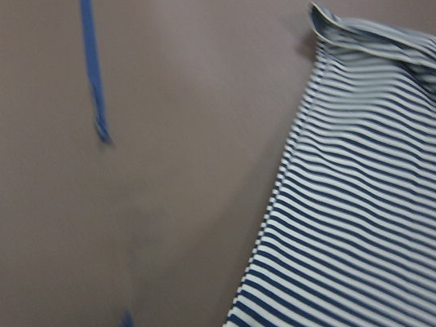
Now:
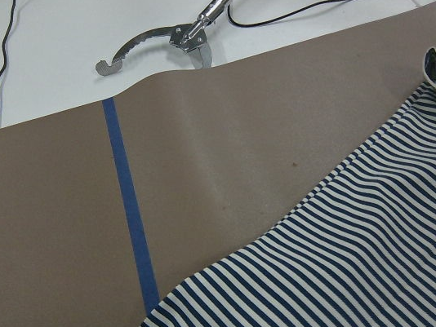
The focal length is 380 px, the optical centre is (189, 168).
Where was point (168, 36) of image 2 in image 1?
out of view
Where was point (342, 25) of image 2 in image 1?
out of view
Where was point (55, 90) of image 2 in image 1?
out of view
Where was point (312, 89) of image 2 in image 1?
out of view
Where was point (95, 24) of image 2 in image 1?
out of view
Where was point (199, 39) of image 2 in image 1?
out of view
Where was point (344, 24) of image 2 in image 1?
out of view
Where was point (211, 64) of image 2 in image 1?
out of view
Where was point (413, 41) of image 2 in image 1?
out of view
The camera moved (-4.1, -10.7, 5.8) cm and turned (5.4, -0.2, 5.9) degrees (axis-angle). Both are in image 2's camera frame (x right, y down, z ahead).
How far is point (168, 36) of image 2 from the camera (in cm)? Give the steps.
Same point in image 1: out of view, so can't triangulate
Depth by eye ≈ 51.9 cm
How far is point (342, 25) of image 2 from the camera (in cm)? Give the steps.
Same point in image 1: out of view, so can't triangulate
Depth by eye ≈ 50.0 cm
